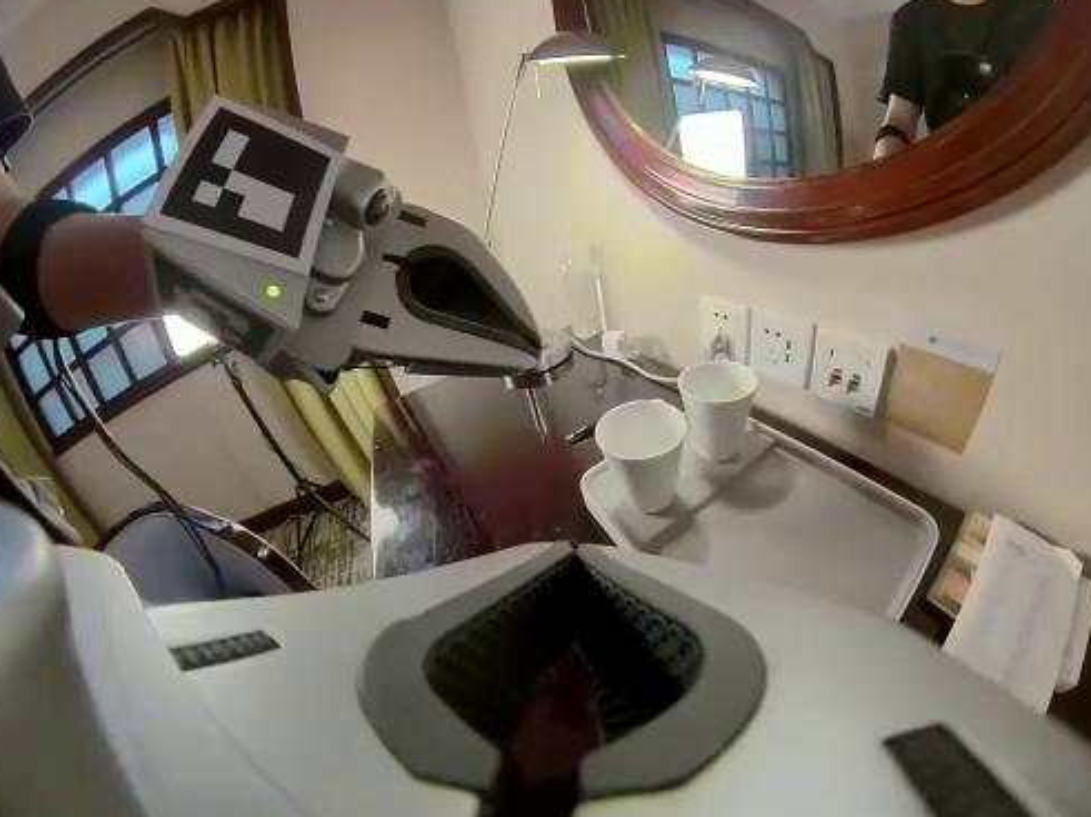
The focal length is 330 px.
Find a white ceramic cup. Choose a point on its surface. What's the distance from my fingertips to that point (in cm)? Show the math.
Where the fingertips would meet: at (557, 527), depth ≈ 10.7 cm
White ceramic cup: at (643, 434), depth ≈ 33.2 cm
Ahead = object depth − fingertip depth = 33.2 − 10.7 = 22.5 cm
Right of the fingertips ≈ 7.3 cm
Down from the fingertips ≈ 1.2 cm
Total distance = √(ahead² + right² + down²) = √(22.5² + 7.3² + 1.2²) = 23.7 cm
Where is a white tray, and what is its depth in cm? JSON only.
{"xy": [785, 516], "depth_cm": 28.3}
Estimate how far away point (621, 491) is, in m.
0.358
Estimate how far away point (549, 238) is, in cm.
89.2
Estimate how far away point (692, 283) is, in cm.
50.7
